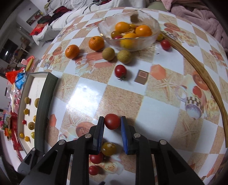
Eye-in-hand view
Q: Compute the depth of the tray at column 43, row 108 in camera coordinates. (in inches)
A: 6.4 inches.
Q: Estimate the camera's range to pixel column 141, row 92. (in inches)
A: 5.3 inches.
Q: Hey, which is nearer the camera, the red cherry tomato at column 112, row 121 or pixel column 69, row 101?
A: The red cherry tomato at column 112, row 121.
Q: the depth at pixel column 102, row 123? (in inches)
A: 4.0 inches.
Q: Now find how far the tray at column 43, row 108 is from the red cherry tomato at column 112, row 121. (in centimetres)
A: 17.6 centimetres.
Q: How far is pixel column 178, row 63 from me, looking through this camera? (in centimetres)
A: 12.4 centimetres.
